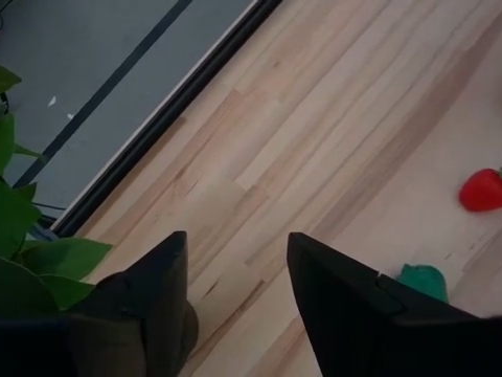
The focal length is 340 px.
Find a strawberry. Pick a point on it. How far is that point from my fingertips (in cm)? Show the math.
Where the fingertips would meet: at (238, 250), depth ≈ 11.0 cm
Strawberry: at (487, 194), depth ≈ 32.9 cm
Ahead = object depth − fingertip depth = 32.9 − 11.0 = 21.9 cm
Right of the fingertips ≈ 26.6 cm
Down from the fingertips ≈ -1.6 cm
Straight-line distance = √(ahead² + right² + down²) = √(21.9² + 26.6² + (-1.6)²) = 34.5 cm
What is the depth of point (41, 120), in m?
1.674
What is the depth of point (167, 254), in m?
0.087
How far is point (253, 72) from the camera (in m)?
0.475
